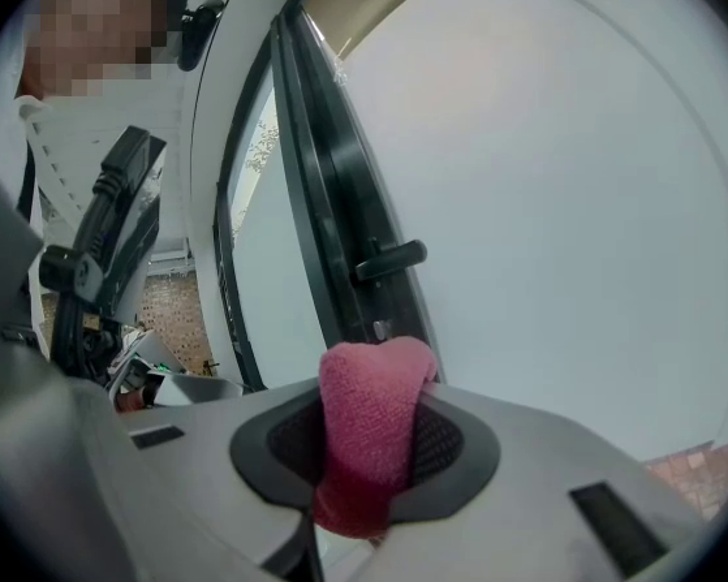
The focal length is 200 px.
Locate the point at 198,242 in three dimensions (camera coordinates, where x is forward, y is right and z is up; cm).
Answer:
(224.8, -231.5, 62.8)

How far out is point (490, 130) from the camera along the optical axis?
0.559 feet

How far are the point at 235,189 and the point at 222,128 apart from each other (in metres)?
0.531

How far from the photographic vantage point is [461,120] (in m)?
0.188

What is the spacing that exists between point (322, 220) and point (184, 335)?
13.738 ft

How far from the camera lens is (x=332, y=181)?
1.067ft

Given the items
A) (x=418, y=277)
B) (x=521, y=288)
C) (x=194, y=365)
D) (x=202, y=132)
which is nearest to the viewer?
(x=521, y=288)

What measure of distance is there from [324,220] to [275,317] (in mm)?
737

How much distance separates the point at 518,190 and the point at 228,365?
118.38 inches

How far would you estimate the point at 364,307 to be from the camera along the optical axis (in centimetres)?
31.1

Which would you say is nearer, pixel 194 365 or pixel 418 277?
pixel 418 277

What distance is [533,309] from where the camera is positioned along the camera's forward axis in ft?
0.602

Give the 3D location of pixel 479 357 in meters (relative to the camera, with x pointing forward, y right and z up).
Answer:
(0.235, 0.151, -0.090)

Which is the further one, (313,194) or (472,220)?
(313,194)

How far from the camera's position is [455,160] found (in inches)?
8.25

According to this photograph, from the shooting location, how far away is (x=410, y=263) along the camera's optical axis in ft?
0.688

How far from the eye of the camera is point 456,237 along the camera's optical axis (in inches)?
9.10

